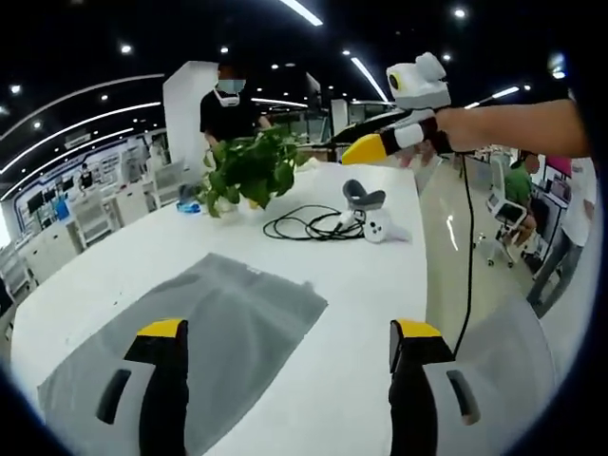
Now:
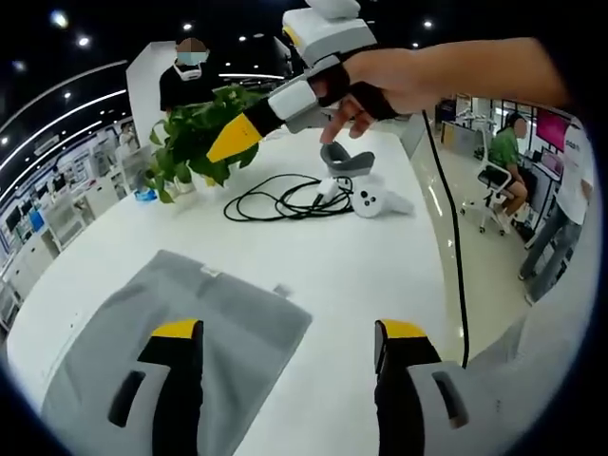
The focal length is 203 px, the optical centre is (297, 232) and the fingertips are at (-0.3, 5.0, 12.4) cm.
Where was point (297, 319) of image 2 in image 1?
[316, 303]
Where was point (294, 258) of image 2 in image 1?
[318, 266]
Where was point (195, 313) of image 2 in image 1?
[242, 297]
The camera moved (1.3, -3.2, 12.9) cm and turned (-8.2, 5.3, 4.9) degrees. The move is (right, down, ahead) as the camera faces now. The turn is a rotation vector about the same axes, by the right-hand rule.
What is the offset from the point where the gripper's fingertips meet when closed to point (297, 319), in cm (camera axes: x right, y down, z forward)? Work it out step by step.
Match in image 1: (316, 303)
Lens distortion: small
With the camera's turn undone = (316, 303) rotated by (8.2, -5.3, -4.9) degrees = (301, 270)
Disparity in y = 270 - 319 = -49 px
Pixels from centre = 270 - 232 = 38 px
Depth = (focal length × move down - pixels from centre × move ahead) / disparity = (203 × (-3.2) - 38 × 12.9) / (-49) = (-649.6 - 490.2) / (-49) = -1139.8 / (-49) = 23.3 cm
Right of the camera ≈ -0.1 cm
Down from the camera ≈ 10.8 cm
From the fingertips = (right, down, depth) - fingertips = (-0.1, 10.8, 23.3) - (-0.3, 5.0, 12.4) = (0.2, 5.8, 10.9) cm
Between the fingers? no
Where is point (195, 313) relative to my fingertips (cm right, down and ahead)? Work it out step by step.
Match in image 1: (242, 297)
Lens distortion: too large to triangulate
Depth ≈ 24.2 cm
Right of the camera ≈ -14.4 cm
Down from the camera ≈ 11.4 cm
From the fingertips = (right, down, depth) - fingertips = (-14.4, 11.4, 24.2) - (-0.3, 5.0, 12.4) = (-14.1, 6.4, 11.8) cm
Between the fingers? no
